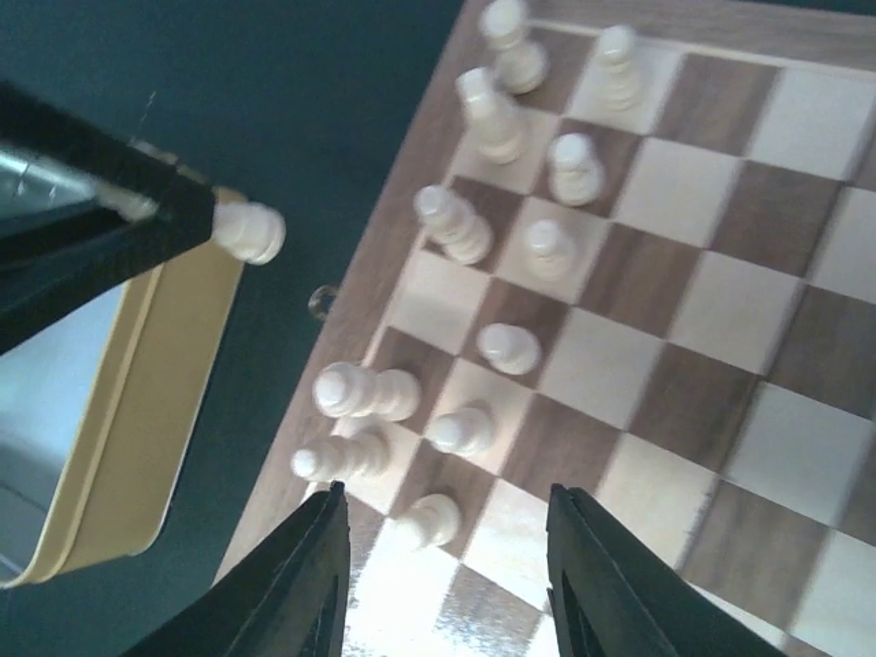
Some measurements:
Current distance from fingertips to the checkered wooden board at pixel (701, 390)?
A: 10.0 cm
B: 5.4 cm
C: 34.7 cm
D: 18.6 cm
A

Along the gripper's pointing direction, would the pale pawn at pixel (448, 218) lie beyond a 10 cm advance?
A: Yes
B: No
B

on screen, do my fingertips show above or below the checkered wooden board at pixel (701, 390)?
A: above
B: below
B

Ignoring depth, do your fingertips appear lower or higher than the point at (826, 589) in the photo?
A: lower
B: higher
B

